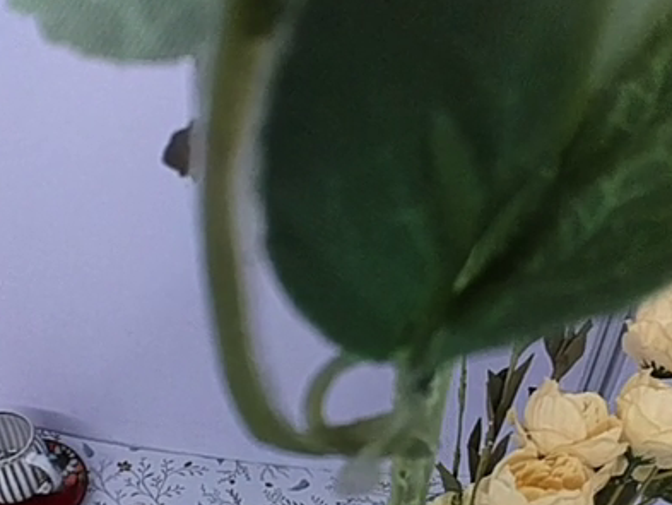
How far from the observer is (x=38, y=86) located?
1.662 feet

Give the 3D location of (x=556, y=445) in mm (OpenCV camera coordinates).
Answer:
(91, 82, 223)

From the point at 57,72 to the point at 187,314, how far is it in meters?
0.28

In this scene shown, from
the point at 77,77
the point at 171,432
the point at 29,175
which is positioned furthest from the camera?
the point at 171,432

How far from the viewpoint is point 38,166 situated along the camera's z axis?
1.771ft

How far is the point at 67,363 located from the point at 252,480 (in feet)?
0.85

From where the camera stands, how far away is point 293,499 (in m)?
0.64

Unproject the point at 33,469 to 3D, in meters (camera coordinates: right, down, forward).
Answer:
(-0.333, 0.233, 0.549)

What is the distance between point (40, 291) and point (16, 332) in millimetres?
75

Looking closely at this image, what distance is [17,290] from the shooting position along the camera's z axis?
1.962 feet

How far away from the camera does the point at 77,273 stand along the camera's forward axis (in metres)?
0.59

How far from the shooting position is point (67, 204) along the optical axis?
55.6 cm

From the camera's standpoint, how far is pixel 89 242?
57.2 centimetres

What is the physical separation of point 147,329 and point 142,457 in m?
0.18

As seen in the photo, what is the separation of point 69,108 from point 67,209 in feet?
0.34

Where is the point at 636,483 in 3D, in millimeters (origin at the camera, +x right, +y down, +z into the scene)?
(135, 106, 226)

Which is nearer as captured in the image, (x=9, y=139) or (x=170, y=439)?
(x=9, y=139)

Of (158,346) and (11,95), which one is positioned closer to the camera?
(11,95)

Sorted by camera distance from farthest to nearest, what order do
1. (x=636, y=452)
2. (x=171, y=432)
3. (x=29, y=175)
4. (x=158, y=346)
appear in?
(x=171, y=432) → (x=158, y=346) → (x=29, y=175) → (x=636, y=452)

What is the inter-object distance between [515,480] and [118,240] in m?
0.48

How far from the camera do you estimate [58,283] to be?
59.3 cm

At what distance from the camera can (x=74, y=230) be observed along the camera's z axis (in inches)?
22.34
